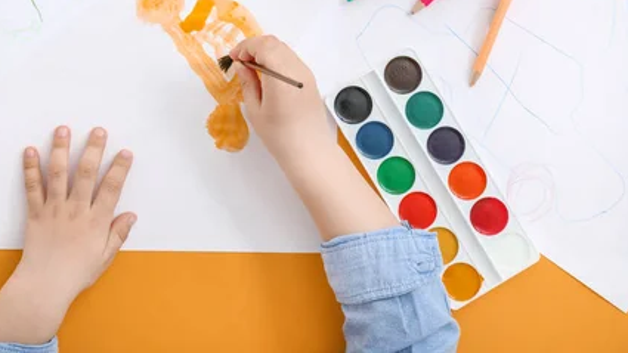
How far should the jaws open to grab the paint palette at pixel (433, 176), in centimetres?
Somewhere near 7.0 centimetres.
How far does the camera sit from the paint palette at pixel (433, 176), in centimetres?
71.4 centimetres from the camera.
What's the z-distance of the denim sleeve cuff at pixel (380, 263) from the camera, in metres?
Close to 0.678 metres.
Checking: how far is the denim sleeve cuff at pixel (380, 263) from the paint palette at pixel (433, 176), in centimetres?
~7.8 centimetres
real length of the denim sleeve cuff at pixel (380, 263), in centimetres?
7.5 centimetres, roughly.
